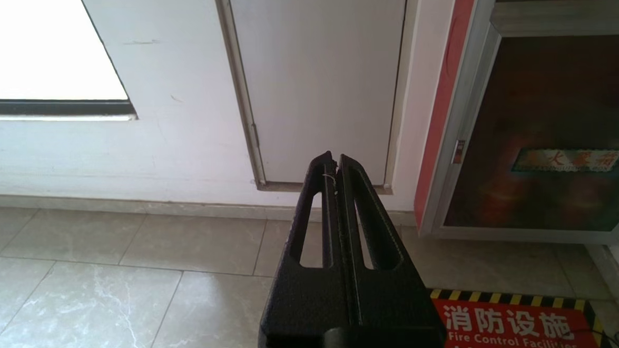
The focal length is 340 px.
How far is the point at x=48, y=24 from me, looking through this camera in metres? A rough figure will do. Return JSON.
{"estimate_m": 1.17}
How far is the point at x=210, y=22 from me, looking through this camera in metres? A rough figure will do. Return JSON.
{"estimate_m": 1.02}
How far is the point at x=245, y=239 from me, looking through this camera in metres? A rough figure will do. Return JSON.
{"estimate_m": 1.52}
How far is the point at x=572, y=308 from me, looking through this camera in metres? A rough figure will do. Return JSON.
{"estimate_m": 1.20}
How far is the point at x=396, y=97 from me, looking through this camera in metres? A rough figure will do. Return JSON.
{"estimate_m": 1.15}
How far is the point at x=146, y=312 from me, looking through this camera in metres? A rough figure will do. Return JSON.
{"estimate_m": 1.29}
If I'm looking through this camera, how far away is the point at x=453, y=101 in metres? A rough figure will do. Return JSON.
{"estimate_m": 0.91}
